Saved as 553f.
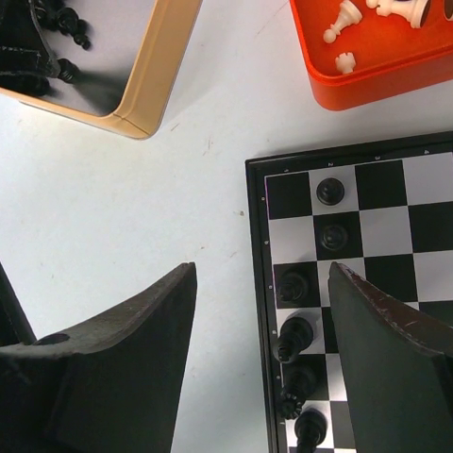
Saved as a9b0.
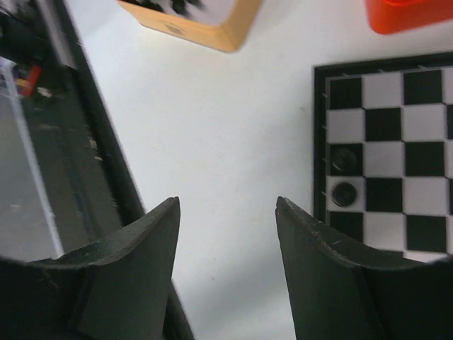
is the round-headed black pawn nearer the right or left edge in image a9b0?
right
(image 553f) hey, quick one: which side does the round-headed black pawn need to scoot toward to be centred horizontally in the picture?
left
